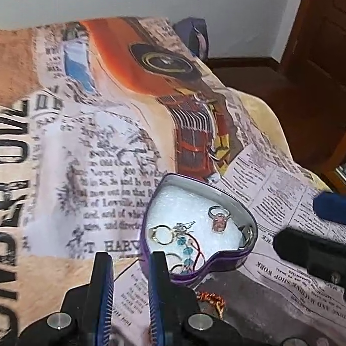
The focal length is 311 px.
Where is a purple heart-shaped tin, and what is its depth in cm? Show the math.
Position in the image: (220, 262)
Endpoints: (143, 221), (251, 250)
Size in the image = √((251 − 143)² + (250 − 221)²) = 112 px
Real size ≈ 9.3 cm
Distance = focal length × real size / size in the image = 311 × 9.3 / 112 = 25.8 cm
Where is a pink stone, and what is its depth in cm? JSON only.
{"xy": [219, 219], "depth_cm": 26.6}
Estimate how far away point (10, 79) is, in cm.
45.0
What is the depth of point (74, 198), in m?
0.268
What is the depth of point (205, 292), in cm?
23.6
